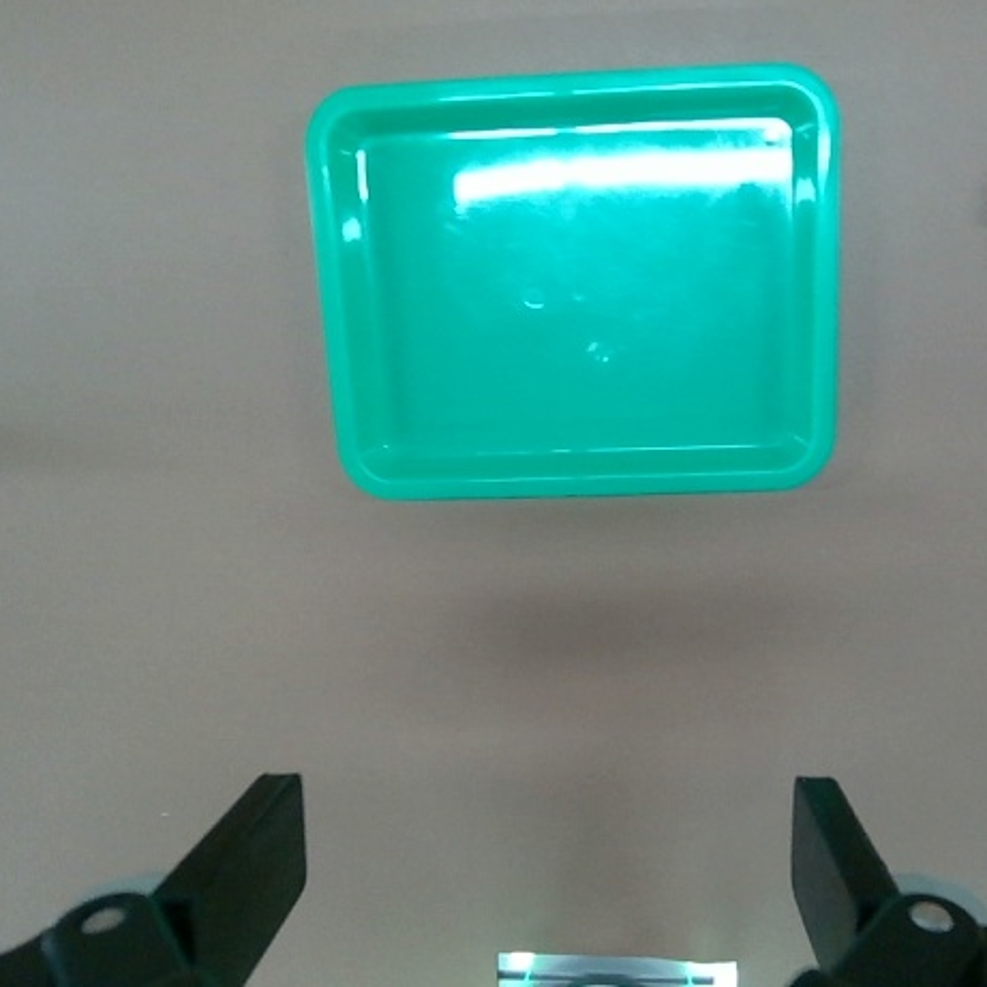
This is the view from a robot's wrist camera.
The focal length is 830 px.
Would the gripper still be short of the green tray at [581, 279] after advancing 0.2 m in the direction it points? Yes
